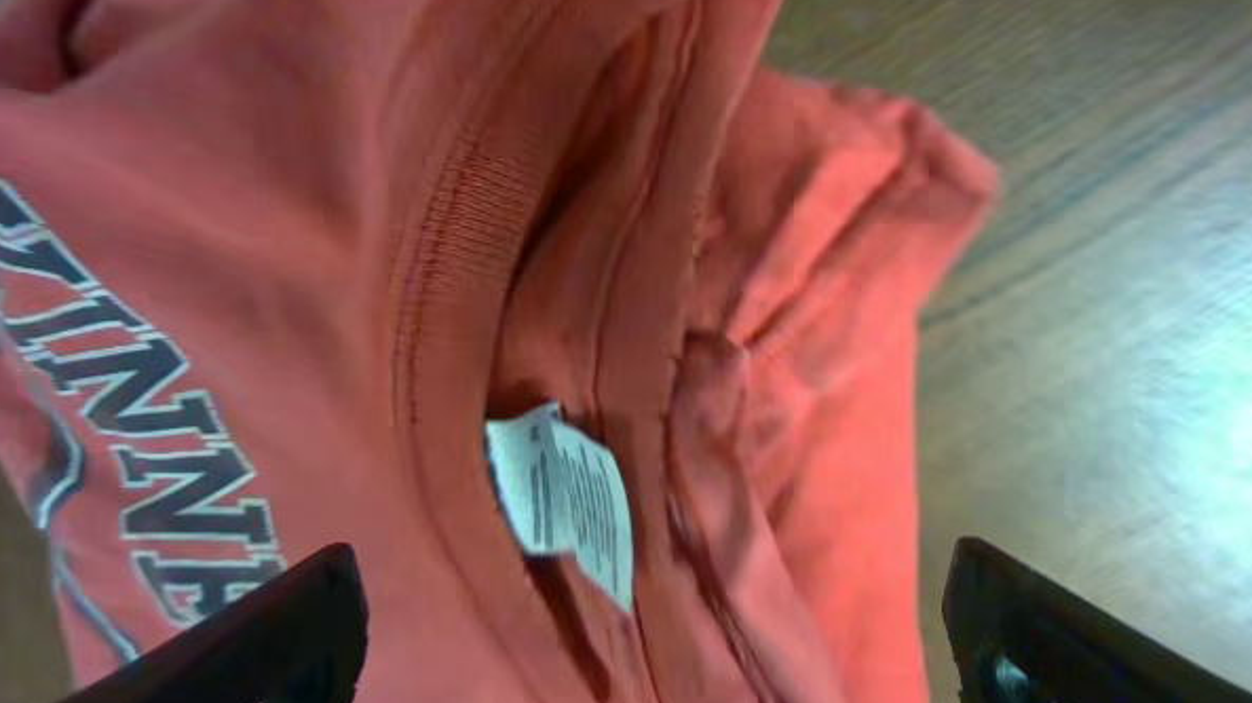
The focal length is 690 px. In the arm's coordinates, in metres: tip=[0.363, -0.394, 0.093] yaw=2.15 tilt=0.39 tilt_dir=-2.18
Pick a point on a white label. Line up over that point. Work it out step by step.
White label: at (558, 478)
Going straight down, the gripper lands at: (708, 434)
Gap right in the picture ≈ -0.040 m
Gap up in the picture ≈ -0.013 m
Picture right, in the arm's axes = (cos(yaw), sin(yaw)) = (cos(2.15), sin(2.15)) = (-0.547, 0.837)
Picture up, in the arm's axes = (-sin(yaw), cos(yaw)) = (-0.837, -0.547)
Move = gap right * picture right + gap up * picture up = -0.040 * (-0.547, 0.837) + (-0.013) * (-0.837, -0.547) = (0.033, -0.026) m
Target = tip + move = (0.363, -0.394) + (0.033, -0.026) = (0.396, -0.420) m
Length of the move = sqrt(0.033^2 + (-0.026)^2) = 0.042 m
Lined up already (within 0.02 m)? 0.042 >= 0.02, so no
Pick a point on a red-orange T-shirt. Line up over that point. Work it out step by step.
Red-orange T-shirt: at (412, 193)
Going straight down, the gripper lands at: (708, 434)
Gap right in the picture ≈ -0.075 m
Gap up in the picture ≈ 0.062 m
Picture right, in the arm's axes = (cos(yaw), sin(yaw)) = (cos(2.15), sin(2.15)) = (-0.547, 0.837)
Picture up, in the arm's axes = (-sin(yaw), cos(yaw)) = (-0.837, -0.547)
Move = gap right * picture right + gap up * picture up = -0.075 * (-0.547, 0.837) + 0.062 * (-0.837, -0.547) = (-0.011, -0.097) m
Target = tip + move = (0.363, -0.394) + (-0.011, -0.097) = (0.352, -0.491) m
Length of the move = sqrt((-0.011)^2 + (-0.097)^2) = 0.098 m
Lined up already (within 0.02 m)? 0.098 >= 0.02, so no
